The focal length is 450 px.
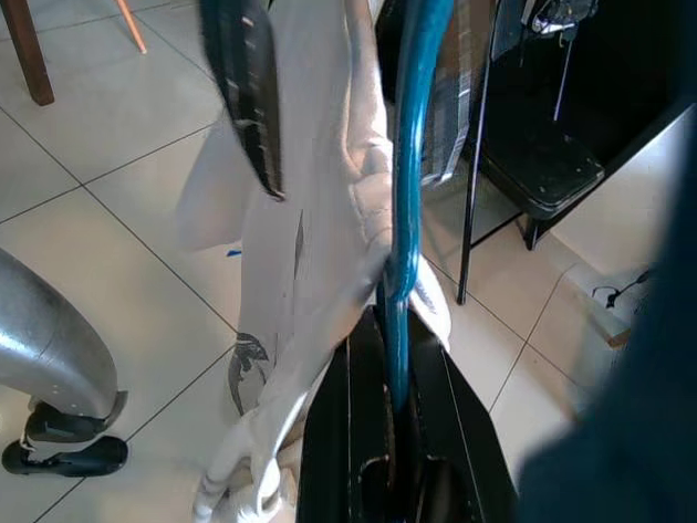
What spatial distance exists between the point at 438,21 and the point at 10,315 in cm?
39.9

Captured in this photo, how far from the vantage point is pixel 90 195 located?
1013 mm

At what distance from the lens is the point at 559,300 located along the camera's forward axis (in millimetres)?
1231

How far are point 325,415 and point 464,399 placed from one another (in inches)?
0.90

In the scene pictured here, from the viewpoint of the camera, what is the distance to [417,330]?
8.2cm

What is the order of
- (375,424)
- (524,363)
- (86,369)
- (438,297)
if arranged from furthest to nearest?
1. (524,363)
2. (86,369)
3. (438,297)
4. (375,424)

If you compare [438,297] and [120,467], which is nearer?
[438,297]

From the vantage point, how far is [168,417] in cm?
84.0

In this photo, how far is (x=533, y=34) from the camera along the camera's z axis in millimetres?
892

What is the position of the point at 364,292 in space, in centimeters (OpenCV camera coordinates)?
(0.3, 0.6, 8.6)

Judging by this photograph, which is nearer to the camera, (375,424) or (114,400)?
(375,424)

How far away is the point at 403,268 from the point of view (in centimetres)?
7.3

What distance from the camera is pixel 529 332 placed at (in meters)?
1.154

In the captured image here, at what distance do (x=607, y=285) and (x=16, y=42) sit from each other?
1591 millimetres

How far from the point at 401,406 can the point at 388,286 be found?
0.020m

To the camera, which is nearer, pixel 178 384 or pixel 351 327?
pixel 351 327

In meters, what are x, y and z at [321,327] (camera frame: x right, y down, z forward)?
(-0.006, 0.014, 0.094)

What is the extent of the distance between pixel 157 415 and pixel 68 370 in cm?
47.5

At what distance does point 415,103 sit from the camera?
0.212ft

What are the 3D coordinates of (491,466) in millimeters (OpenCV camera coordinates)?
(21, 30, 65)

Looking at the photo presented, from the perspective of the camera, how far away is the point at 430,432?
66mm

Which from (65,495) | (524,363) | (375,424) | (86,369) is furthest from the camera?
(524,363)
